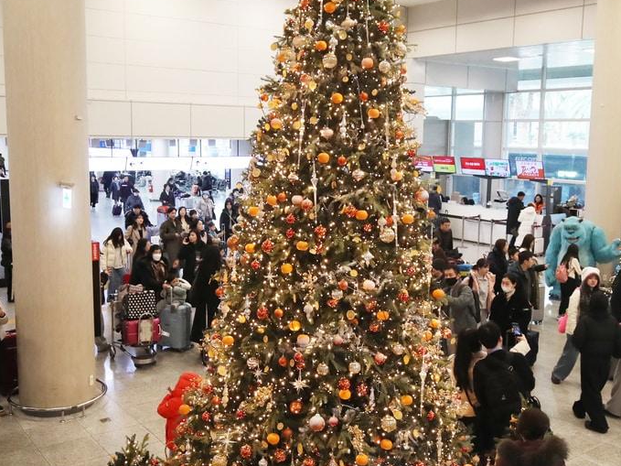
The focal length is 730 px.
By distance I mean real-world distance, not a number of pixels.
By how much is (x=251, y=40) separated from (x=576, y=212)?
7.41 m

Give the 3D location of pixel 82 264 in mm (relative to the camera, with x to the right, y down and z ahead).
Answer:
(-2502, 346, 8026)

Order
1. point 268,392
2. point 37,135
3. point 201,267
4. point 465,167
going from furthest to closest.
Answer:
point 465,167
point 201,267
point 37,135
point 268,392

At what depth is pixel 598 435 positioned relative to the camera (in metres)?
7.36

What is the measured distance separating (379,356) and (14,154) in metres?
5.08

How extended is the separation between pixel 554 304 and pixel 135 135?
8.49 metres

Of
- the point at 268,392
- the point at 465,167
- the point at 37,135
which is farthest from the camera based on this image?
the point at 465,167

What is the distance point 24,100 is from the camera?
24.9 ft

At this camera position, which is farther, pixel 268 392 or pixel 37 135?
pixel 37 135

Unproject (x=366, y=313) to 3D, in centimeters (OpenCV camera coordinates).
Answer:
(35, 50, 448)

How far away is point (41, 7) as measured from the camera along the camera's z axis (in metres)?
7.57

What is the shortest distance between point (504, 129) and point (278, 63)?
19.4 metres

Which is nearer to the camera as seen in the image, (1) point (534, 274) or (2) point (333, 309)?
(2) point (333, 309)

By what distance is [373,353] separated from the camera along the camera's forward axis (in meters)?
4.46

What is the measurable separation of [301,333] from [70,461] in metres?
3.46

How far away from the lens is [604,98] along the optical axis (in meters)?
13.1

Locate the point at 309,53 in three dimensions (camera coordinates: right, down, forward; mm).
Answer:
(-5, -1076, 4426)

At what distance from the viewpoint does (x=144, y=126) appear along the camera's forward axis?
13.8 meters

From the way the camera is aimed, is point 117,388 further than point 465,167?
No

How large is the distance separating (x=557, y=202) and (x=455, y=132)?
5.87 meters

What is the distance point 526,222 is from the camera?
51.4 feet

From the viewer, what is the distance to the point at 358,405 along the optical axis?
450 cm

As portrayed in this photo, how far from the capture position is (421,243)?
15.4ft
